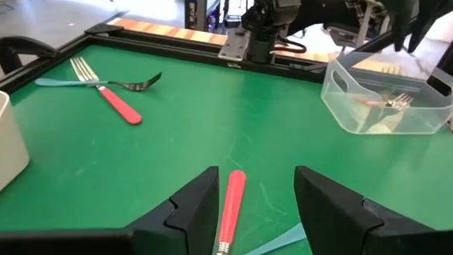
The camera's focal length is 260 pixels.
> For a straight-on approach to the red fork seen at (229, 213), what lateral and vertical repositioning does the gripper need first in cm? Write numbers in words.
Left: two centimetres, down: eleven centimetres.
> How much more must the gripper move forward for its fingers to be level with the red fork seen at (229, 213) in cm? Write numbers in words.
Twelve centimetres.
